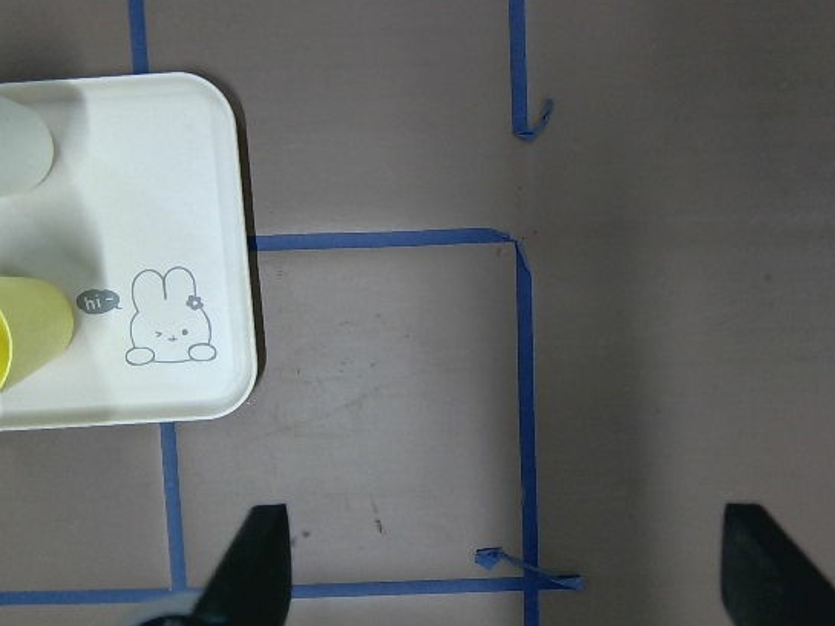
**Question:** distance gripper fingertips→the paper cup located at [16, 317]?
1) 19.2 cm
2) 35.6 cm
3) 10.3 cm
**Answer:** 2

